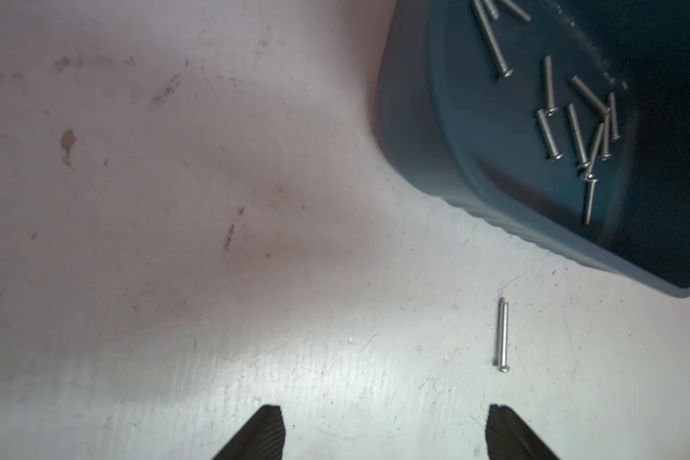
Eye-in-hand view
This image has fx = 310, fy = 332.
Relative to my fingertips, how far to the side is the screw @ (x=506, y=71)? 2.8 inches right
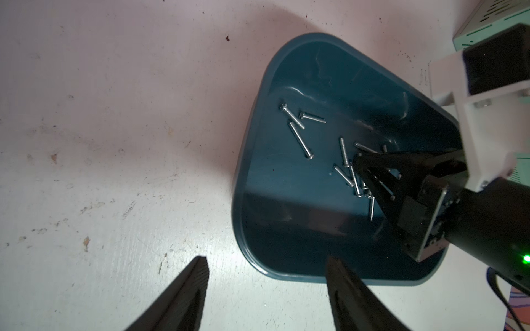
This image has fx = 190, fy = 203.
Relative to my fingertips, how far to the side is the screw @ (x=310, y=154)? 1.9 inches right
